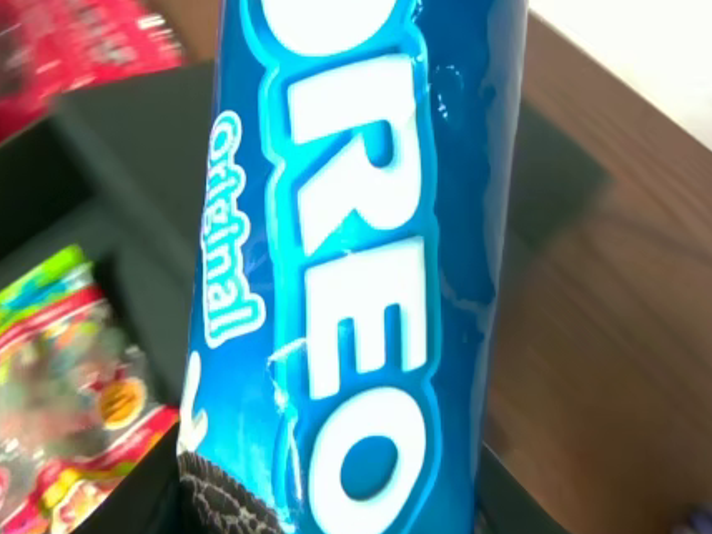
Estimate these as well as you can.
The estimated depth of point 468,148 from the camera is 71 millimetres.
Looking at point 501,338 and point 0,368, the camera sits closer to point 0,368.
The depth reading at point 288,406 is 65 millimetres.
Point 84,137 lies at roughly 235 millimetres from the camera.
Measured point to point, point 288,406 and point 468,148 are 40 millimetres apart.
